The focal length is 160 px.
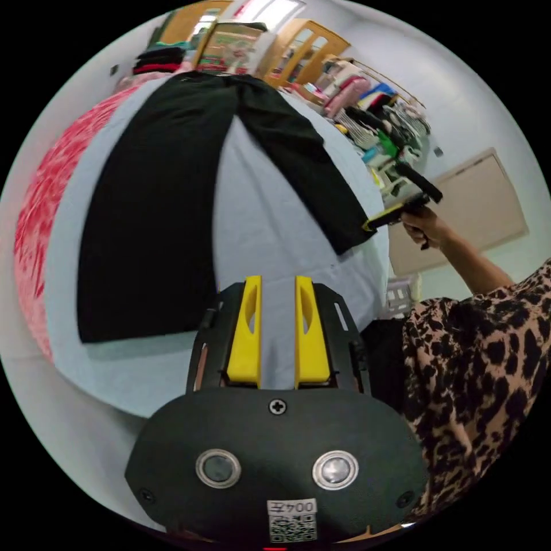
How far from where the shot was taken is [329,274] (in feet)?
1.099

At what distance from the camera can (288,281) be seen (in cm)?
28.8

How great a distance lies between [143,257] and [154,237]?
0.033 meters

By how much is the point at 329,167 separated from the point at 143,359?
61.7 centimetres

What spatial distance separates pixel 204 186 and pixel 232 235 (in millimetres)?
103

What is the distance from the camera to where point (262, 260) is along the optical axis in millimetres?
275

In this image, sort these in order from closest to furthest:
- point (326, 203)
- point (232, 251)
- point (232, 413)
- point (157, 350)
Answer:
point (232, 413), point (157, 350), point (232, 251), point (326, 203)

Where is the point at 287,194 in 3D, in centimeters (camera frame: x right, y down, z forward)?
(1.9, -19.2, 33.5)

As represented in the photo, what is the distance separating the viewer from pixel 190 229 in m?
0.215

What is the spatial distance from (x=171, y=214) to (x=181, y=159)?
135 millimetres

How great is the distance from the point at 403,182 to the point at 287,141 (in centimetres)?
207.4

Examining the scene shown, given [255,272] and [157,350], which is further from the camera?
[255,272]

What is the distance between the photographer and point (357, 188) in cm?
50.2

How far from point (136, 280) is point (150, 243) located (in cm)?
5.6

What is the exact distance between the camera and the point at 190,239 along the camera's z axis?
0.698 feet

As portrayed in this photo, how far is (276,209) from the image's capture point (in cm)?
31.3

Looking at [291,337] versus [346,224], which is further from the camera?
[346,224]

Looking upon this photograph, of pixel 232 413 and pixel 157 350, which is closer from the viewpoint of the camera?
pixel 232 413

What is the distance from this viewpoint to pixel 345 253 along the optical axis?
376 mm

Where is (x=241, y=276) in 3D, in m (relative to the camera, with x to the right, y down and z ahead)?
(-0.058, -0.007, 0.252)

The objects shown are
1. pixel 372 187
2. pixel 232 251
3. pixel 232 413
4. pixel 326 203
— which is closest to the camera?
pixel 232 413

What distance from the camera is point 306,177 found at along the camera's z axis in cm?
36.1

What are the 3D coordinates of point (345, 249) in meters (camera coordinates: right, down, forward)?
(0.154, -0.071, 0.357)
